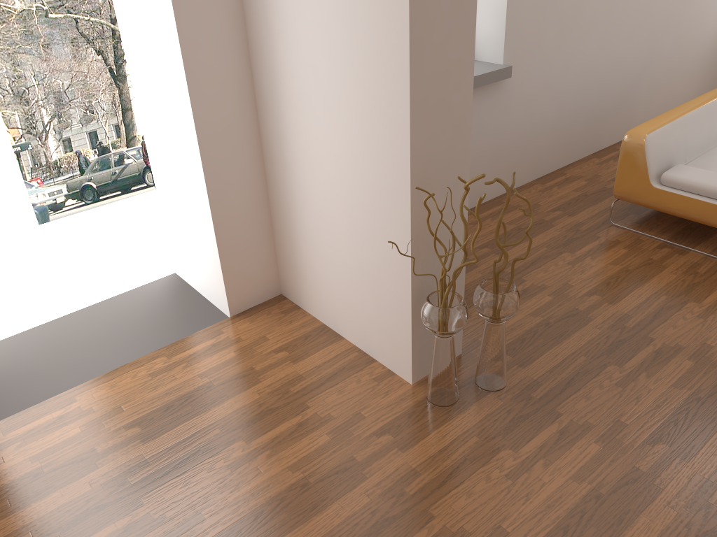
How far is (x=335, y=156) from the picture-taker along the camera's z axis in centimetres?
277

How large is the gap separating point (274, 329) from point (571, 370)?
5.08ft

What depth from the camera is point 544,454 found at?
2552mm

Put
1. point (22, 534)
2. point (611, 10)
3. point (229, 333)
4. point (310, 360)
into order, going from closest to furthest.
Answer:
point (22, 534) → point (310, 360) → point (229, 333) → point (611, 10)

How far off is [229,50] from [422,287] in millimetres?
1449

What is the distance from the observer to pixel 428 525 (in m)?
2.29

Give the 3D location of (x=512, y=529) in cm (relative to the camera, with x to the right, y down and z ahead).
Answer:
(56, 95, 226)

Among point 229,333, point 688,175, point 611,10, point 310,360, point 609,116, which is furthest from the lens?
point 609,116

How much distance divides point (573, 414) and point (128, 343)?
2.74 meters

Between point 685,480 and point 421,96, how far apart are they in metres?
1.79

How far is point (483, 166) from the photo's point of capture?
4540mm

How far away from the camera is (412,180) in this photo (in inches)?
96.1

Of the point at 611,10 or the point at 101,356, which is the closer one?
the point at 101,356

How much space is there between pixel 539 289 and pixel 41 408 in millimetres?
2701

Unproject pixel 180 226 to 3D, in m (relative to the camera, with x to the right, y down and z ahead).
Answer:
(-1.04, -0.25, 3.64)

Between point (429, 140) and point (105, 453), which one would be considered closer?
point (429, 140)

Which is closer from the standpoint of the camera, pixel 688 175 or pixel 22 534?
pixel 22 534

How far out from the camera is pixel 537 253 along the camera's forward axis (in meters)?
3.99

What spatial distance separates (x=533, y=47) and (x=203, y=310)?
9.74ft

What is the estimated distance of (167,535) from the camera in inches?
90.7

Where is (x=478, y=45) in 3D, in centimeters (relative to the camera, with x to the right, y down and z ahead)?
(84, -157, 436)

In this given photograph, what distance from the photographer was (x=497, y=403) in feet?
9.27

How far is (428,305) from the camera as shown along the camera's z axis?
258 centimetres
